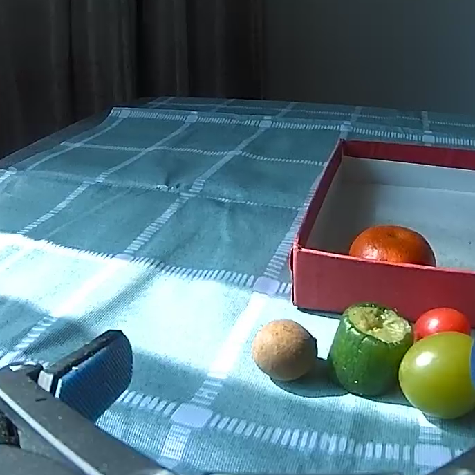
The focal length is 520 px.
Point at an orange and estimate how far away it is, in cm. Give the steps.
Position in the image: (379, 243)
Opposite edges: (354, 240), (431, 247)
Size in the image = √((431 - 354)² + (247 - 240)²) = 77 px
Physical size ≈ 3.9 cm
Distance from the camera = focal length × physical size / size in the image = 520 × 3.9 / 77 = 26.3 cm
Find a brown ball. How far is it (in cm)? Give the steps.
Position in the image: (283, 349)
Opposite edges: (262, 328), (306, 372)
Size in the image = √((306 - 262)² + (372 - 328)²) = 62 px
Physical size ≈ 2.6 cm
Distance from the camera = focal length × physical size / size in the image = 520 × 2.6 / 62 = 21.8 cm
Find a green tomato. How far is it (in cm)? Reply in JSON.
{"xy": [437, 383], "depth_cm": 17.9}
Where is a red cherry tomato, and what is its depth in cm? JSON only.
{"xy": [440, 318], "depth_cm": 21.5}
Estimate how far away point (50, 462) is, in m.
0.06
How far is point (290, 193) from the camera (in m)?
0.40
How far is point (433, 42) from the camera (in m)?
1.20
